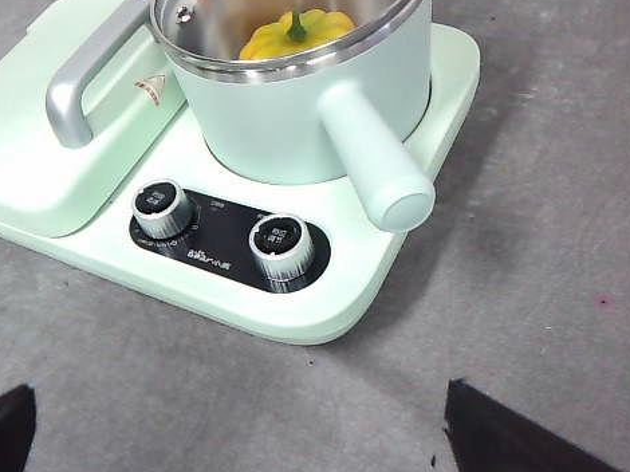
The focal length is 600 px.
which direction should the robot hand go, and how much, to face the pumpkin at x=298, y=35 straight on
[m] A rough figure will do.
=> 0.03 meters to the right; 0.07 meters up
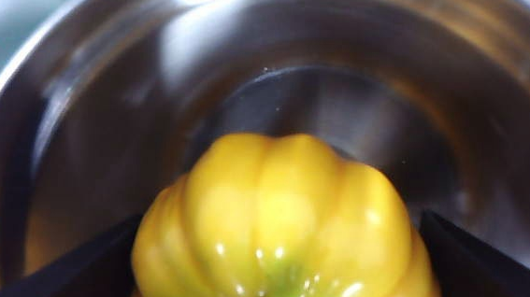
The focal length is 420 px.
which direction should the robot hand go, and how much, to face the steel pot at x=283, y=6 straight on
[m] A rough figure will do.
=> 0.00 meters to the left; 0.06 meters up
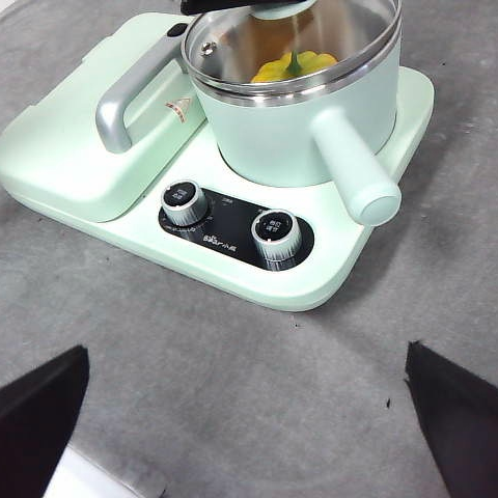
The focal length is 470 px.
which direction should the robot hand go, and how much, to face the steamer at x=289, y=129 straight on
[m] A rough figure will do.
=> 0.03 meters to the right; 0.03 meters up
